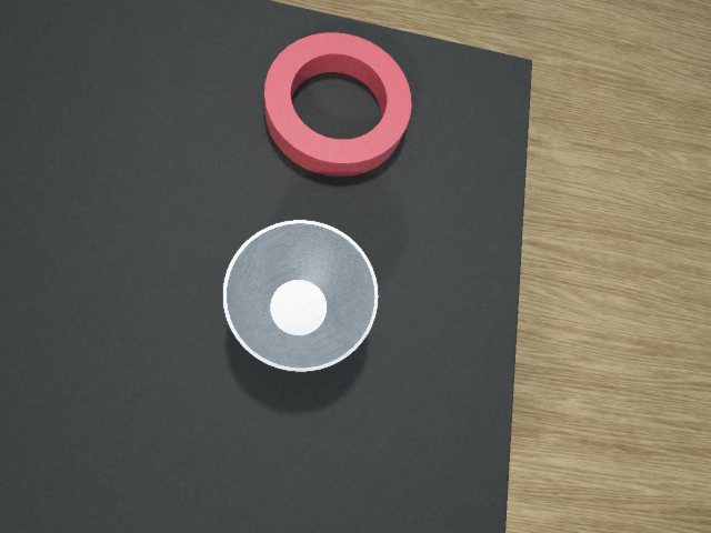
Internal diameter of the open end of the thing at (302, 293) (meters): 0.09 metres
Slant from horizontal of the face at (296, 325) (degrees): 0 deg
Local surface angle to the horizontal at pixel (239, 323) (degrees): 68 deg
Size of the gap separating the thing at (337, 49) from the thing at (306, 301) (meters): 0.07 metres
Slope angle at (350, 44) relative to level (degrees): 0 deg
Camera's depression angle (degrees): 73 deg
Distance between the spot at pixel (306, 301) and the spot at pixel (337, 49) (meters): 0.20 metres
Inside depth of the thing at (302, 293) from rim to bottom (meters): 0.05 metres
